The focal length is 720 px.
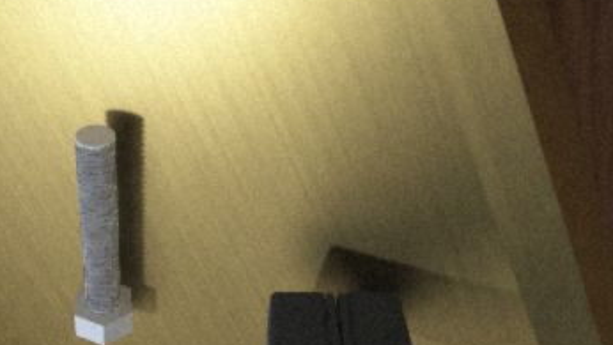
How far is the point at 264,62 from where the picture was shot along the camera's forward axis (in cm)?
12.0

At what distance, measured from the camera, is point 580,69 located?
0.11 meters

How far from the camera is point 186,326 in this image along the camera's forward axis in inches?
6.45

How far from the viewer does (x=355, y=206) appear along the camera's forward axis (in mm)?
131

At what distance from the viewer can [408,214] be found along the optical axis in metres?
0.13

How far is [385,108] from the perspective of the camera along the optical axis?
0.12 metres

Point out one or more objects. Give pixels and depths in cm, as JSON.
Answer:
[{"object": "tray", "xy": [232, 92], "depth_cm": 12.5}, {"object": "bolt", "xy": [100, 239], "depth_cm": 14.3}]
